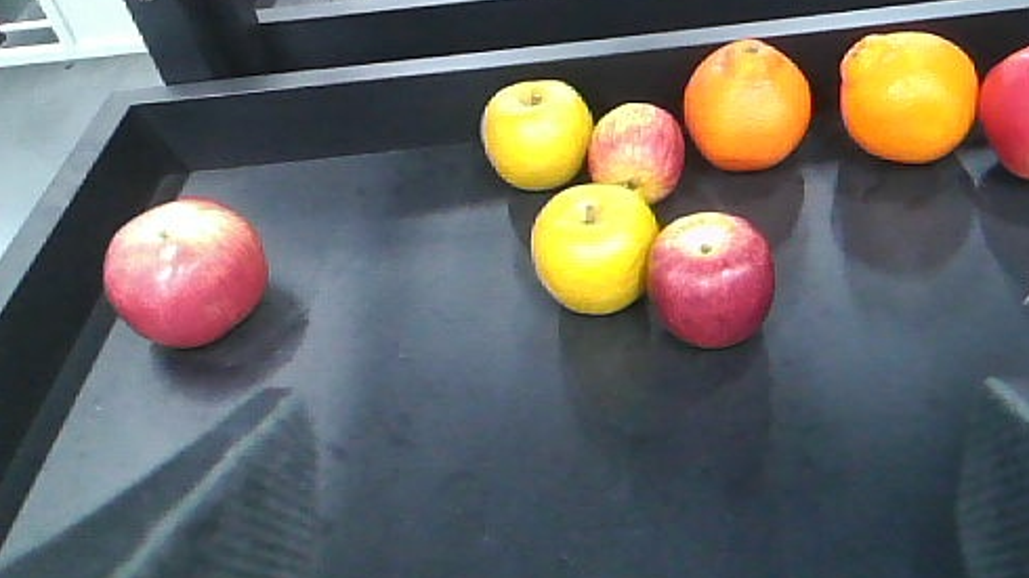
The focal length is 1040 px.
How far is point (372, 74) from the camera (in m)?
0.78
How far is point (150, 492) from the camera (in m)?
0.11
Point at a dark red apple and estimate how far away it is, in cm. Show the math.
Position in the image: (185, 267)
Edge pixels: (146, 210), (226, 331)
Apparent size = √((226 − 146)² + (331 − 210)²) = 145 px
Real size ≈ 9.0 cm
Distance from the camera = focal length × real size ÷ apparent size = 1040 × 9.0 ÷ 145 = 64.6 cm
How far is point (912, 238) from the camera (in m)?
0.68
